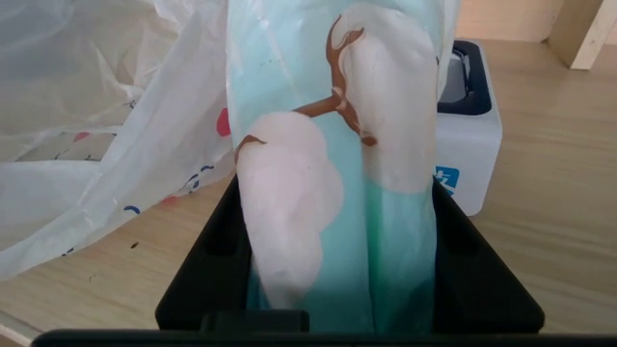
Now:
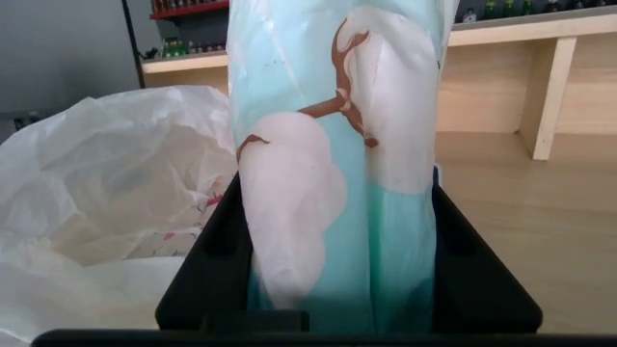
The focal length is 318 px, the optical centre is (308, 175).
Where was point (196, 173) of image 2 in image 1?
[132, 64]
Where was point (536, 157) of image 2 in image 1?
[575, 66]
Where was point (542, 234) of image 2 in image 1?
[593, 153]
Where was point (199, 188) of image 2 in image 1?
[136, 82]
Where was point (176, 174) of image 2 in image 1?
[104, 62]
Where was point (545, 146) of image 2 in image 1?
[591, 51]
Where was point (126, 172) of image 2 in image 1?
[17, 44]
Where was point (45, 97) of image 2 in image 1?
out of view
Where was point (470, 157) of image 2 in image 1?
[489, 65]
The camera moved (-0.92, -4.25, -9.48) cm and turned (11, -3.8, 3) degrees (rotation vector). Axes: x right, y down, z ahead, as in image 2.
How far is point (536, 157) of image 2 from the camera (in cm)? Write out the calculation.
Match in image 1: (575, 66)
Lens distortion: small
Corrected for the turn = (575, 66) rotated by (-11, 3.8, -3) degrees = (593, 112)
Parallax in x = 593 - 536 = 57 px
Pixels from centre = 593 - 308 = 285 px
Depth = (focal length · move right - pixels from centre · move ahead) / parallax = (318 · (-0.92) - 285 · (-9.48)) / 57 = (-292.56 - (-2701.8)) / 57 = 2409.24 / 57 = 42.3 cm
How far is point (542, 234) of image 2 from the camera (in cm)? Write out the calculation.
Match in image 1: (593, 153)
Lens distortion: small
Corrected for the turn = (593, 153) rotated by (-11, 3.8, -3) degrees = (634, 198)
Parallax in x = 634 - 542 = 92 px
Pixels from centre = 634 - 308 = 326 px
Depth = (focal length · move right - pixels from centre · move ahead) / parallax = (318 · (-0.92) - 326 · (-9.48)) / 92 = (-292.56 - (-3090.48)) / 92 = 2797.92 / 92 = 30.4 cm
